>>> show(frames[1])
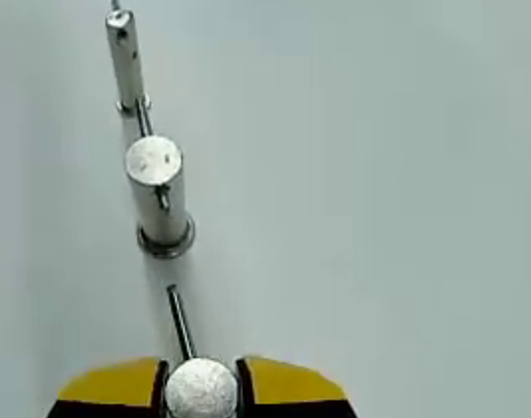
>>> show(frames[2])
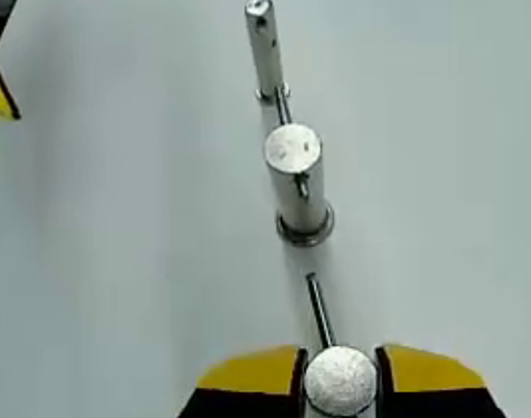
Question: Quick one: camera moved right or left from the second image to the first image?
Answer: right

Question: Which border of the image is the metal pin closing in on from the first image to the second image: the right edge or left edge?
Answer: right edge

